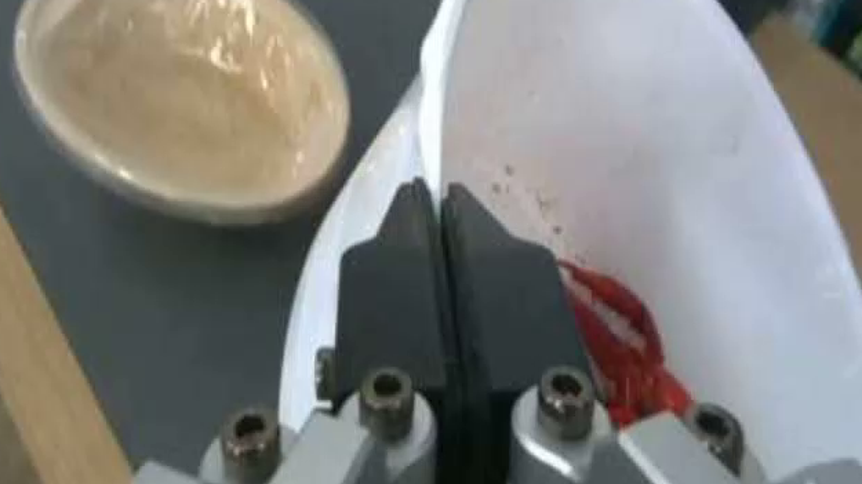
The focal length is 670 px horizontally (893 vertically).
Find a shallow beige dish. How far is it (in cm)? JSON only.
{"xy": [171, 71], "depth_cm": 45.5}
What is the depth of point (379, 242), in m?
0.116
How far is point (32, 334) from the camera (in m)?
0.385
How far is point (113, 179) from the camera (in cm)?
36.2
